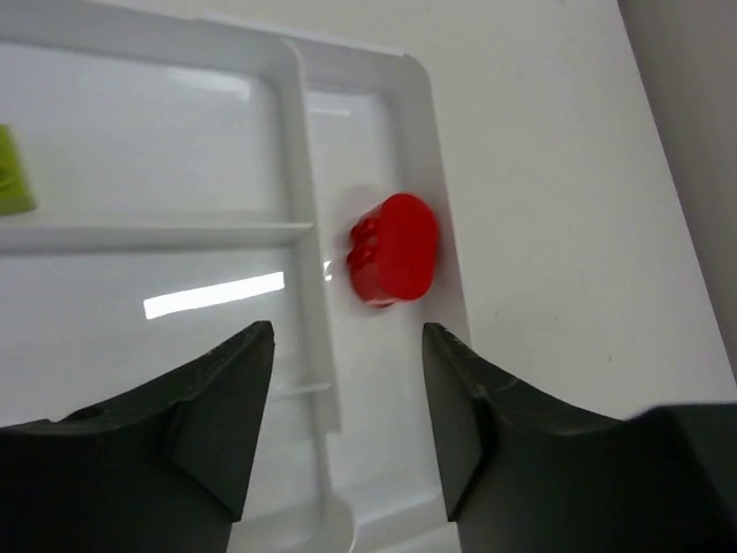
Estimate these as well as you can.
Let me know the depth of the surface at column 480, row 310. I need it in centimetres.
Around 31.6 cm.

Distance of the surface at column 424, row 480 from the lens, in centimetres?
Around 27.3 cm.

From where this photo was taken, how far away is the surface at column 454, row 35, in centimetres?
Around 35.0 cm.

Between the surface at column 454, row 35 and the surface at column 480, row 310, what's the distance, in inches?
Around 8.5 in.

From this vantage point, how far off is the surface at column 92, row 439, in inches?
Around 2.1 in.

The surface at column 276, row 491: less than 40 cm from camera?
Yes.

